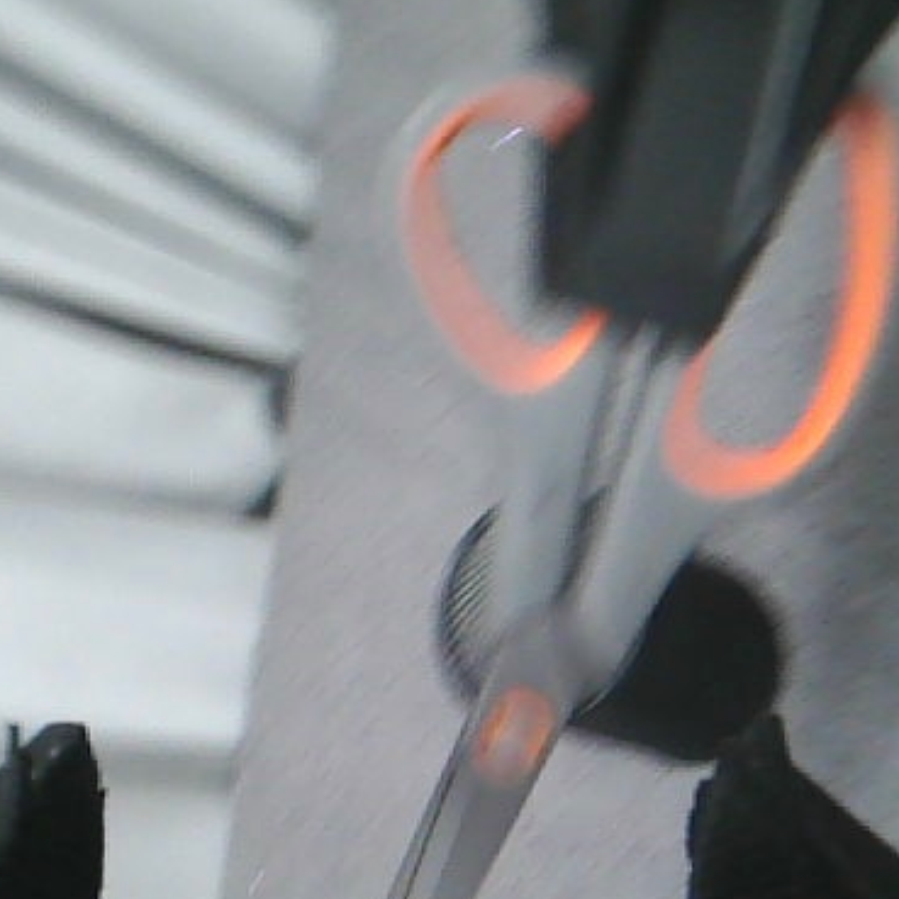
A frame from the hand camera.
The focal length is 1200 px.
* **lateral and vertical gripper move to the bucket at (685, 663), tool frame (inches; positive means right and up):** (4, -5)
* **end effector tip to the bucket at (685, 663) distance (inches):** 13
